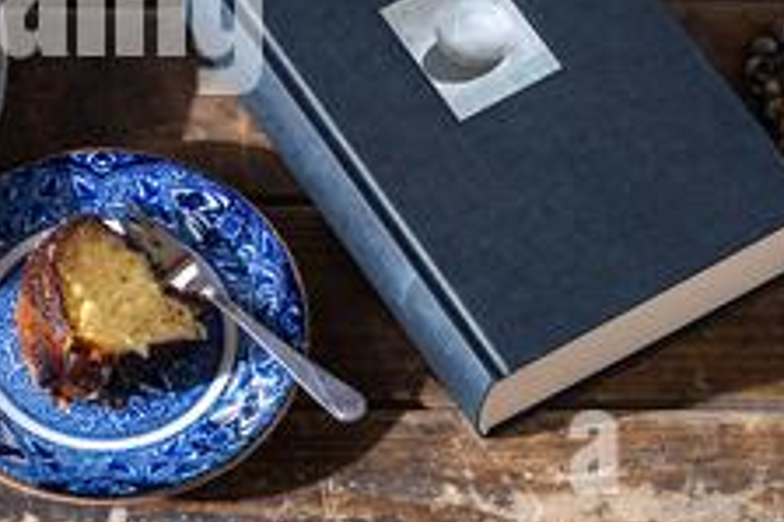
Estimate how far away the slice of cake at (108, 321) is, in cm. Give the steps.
Edges: (38, 387), (186, 297)
Physical span ≈ 9.3 cm
Span in pixels = √((186 − 38)² + (387 − 297)²) = 173 px
Focal length ≈ 2370 px
Depth = focal length × physical span ÷ span in pixels = 2370 × 9.3 ÷ 173 = 127.4 cm
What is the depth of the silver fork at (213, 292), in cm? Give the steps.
Edges: (119, 216), (358, 421)
Physical span ≈ 17.1 cm
Span in pixels = √((358 − 119)² + (421 − 216)²) = 315 px
Depth = focal length × physical span ÷ span in pixels = 2370 × 17.1 ÷ 315 = 128.7 cm
